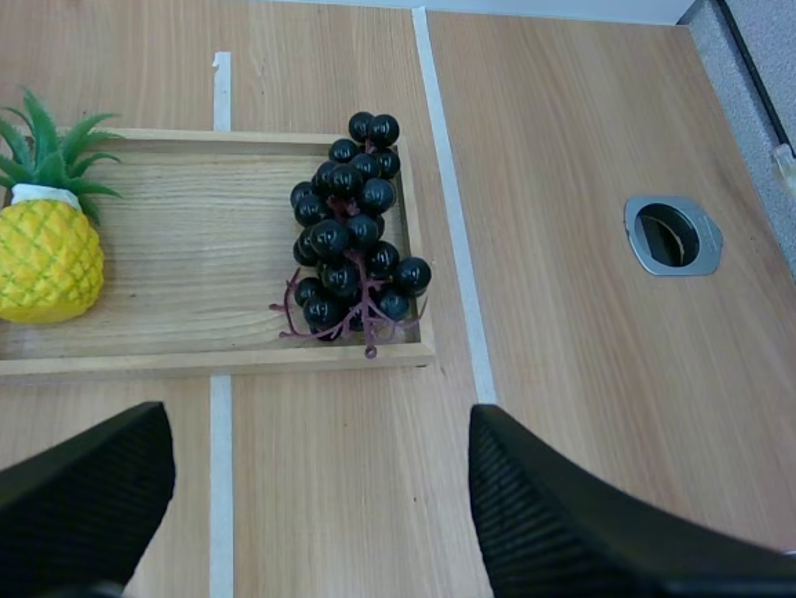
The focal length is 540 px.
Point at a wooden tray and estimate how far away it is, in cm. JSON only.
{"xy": [200, 232], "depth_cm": 34.7}
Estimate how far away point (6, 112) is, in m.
0.366
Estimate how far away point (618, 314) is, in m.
0.385
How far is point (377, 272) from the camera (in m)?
0.312
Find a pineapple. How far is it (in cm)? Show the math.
Position in the image: (40, 260)
Opposite edges: (19, 321), (53, 120)
Size in the image = √((53 − 19)² + (321 − 120)²) = 204 px
Actual size ≈ 11.0 cm
Distance from the camera = focal length × actual size ÷ size in the image = 540 × 11.0 ÷ 204 = 29.1 cm
